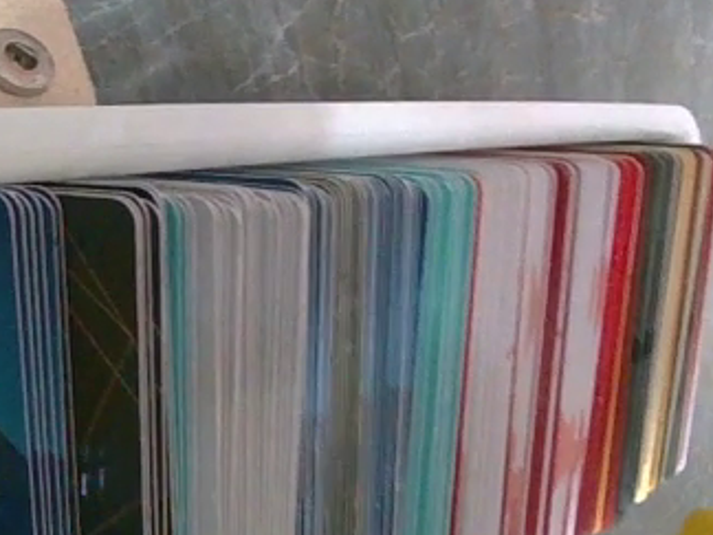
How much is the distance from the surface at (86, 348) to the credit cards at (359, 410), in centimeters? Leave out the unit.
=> 4.8
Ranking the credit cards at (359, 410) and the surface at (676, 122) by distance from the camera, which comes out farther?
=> surface at (676, 122)
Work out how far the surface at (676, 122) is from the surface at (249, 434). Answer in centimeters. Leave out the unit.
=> 14.7
